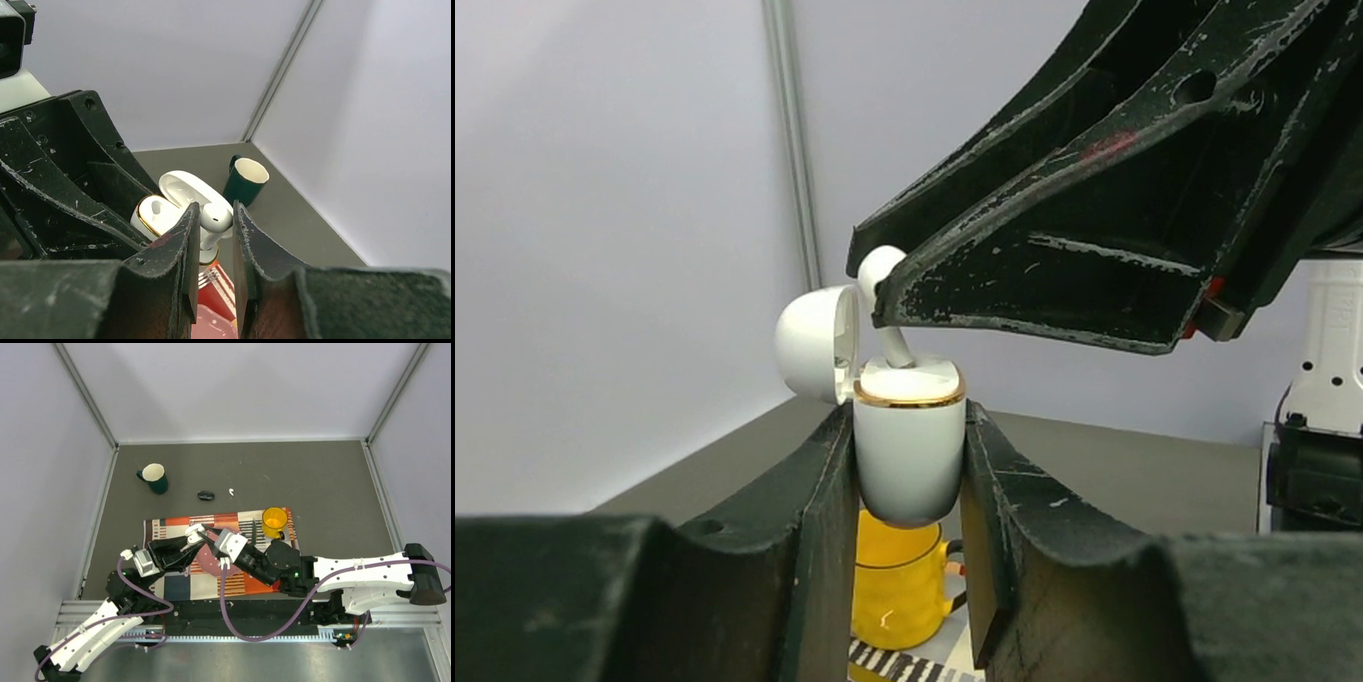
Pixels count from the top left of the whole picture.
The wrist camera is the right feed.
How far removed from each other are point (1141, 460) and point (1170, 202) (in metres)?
0.64

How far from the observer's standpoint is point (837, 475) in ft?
0.33

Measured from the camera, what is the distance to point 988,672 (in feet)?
0.27

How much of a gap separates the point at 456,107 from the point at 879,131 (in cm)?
54.5

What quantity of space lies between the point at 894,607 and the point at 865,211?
2.258 ft

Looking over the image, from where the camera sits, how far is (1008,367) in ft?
3.06

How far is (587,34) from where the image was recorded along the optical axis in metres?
0.71

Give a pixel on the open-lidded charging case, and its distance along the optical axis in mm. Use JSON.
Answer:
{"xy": [900, 432], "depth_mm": 114}

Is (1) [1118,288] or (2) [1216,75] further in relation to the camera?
(1) [1118,288]

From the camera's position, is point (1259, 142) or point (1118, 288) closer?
point (1259, 142)

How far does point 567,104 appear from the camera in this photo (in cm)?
69.3

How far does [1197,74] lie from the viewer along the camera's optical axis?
0.12 metres

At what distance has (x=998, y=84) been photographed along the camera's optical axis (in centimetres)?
81.6

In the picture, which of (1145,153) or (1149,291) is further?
(1149,291)

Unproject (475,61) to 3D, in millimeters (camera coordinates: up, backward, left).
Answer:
(294, -609, 457)

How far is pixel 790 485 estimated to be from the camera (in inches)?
3.65

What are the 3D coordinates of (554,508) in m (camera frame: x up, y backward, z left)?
(-0.201, -0.699, 0.427)

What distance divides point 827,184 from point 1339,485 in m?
0.83
